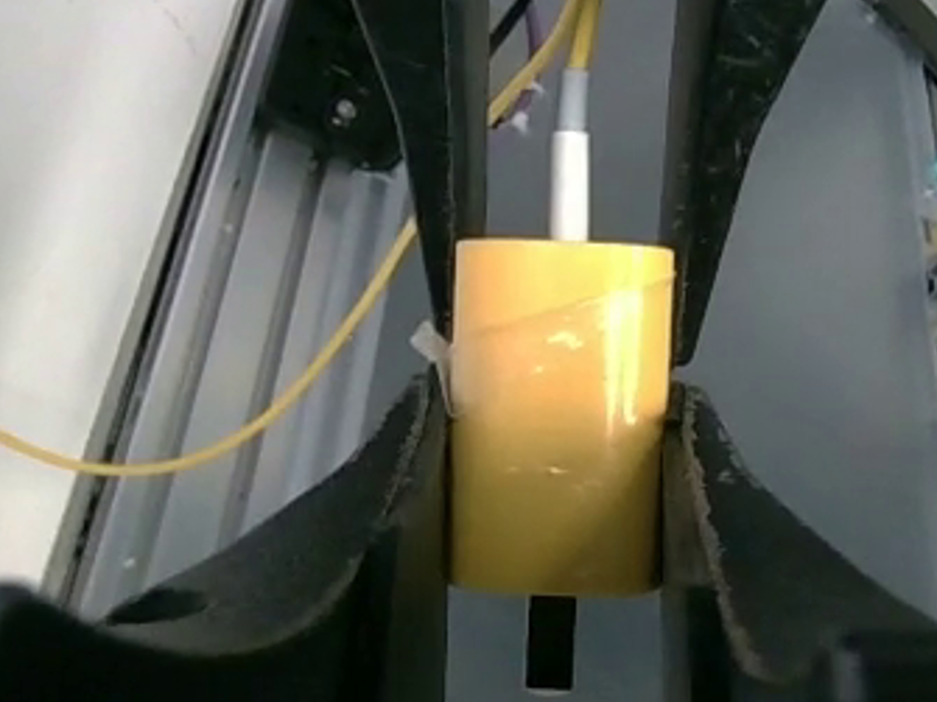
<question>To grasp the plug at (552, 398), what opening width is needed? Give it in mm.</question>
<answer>25 mm.</answer>
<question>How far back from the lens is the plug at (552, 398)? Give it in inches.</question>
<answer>5.0 in.</answer>
